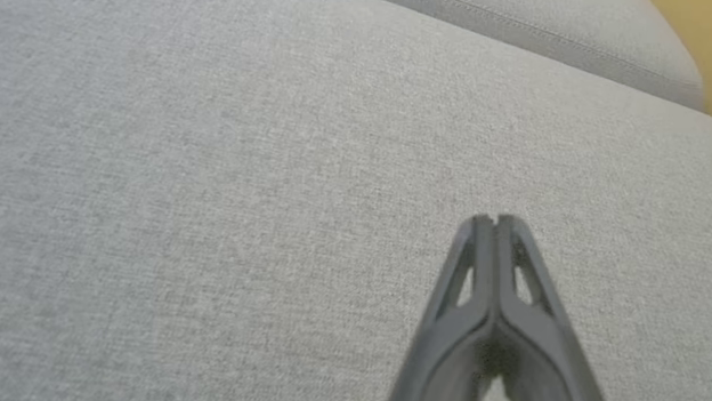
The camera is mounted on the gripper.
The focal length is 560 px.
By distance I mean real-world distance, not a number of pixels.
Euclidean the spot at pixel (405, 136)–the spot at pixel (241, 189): 8.9 cm
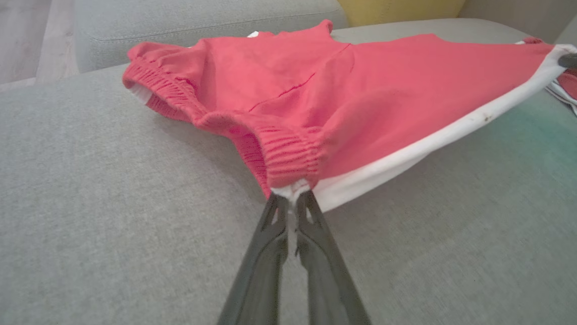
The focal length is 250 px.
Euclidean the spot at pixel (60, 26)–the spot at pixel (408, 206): 160.8 cm
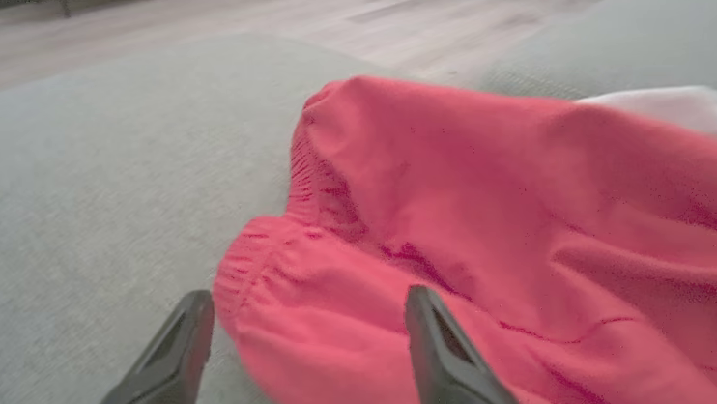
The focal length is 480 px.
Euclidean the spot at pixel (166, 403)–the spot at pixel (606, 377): 11.0 cm
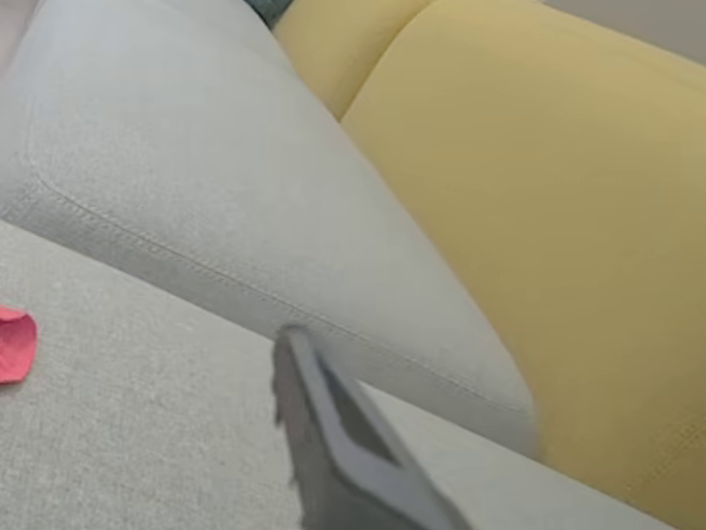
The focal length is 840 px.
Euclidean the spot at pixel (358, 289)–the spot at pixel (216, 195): 14.8 cm
